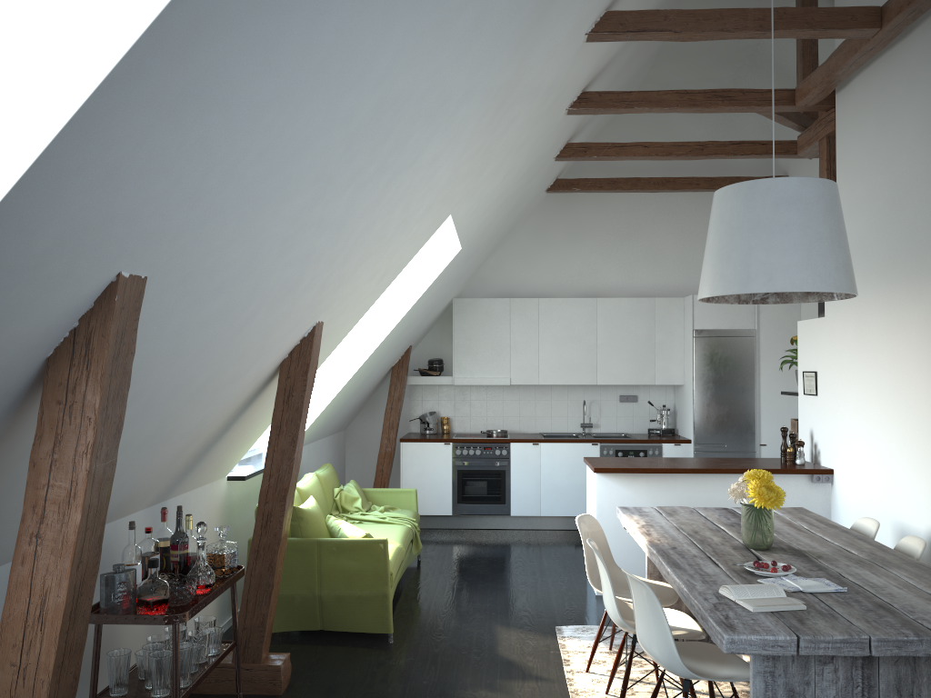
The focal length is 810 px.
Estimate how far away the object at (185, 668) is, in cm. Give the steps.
Opposite edges: (186, 641), (184, 689)
True span ≈ 18.5 cm
Span in the image = √((186 - 184)² + (689 - 641)²) = 48 px
Distance = focal length × true span / span in the image = 810 × 18.5 / 48 = 312.2 cm
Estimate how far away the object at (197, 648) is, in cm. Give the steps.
Opposite edges: (199, 629), (197, 664)
True span ≈ 14.7 cm
Span in the image = √((199 - 197)² + (664 - 629)²) = 35 px
Distance = focal length × true span / span in the image = 810 × 14.7 / 35 = 340.2 cm
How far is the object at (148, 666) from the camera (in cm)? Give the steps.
Opposite edges: (161, 641), (146, 688)
True span ≈ 18.9 cm
Span in the image = √((161 - 146)² + (688 - 641)²) = 49 px
Distance = focal length × true span / span in the image = 810 × 18.9 / 49 = 312.4 cm
